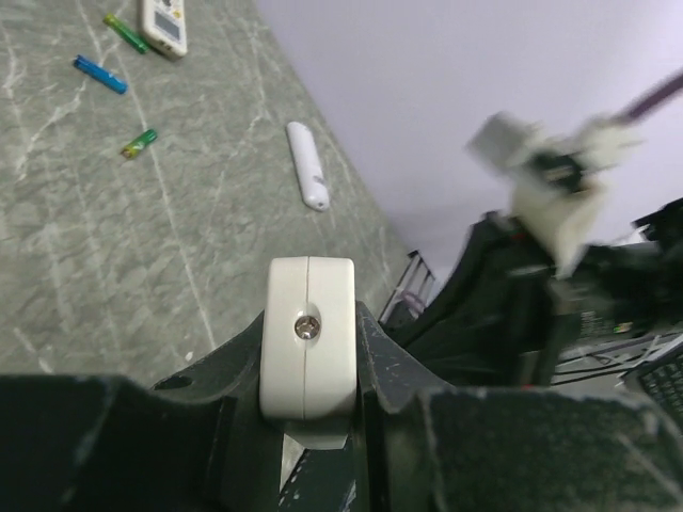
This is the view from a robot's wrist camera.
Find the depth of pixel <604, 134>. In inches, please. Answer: 7.2 in
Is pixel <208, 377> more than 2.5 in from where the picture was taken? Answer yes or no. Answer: Yes
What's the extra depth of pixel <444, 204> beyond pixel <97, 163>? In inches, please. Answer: 17.2 in
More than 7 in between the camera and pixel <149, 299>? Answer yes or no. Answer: Yes
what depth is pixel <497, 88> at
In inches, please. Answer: 26.3 in
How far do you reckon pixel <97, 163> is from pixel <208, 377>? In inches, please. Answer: 12.5 in
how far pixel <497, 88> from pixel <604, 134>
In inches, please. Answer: 21.7 in
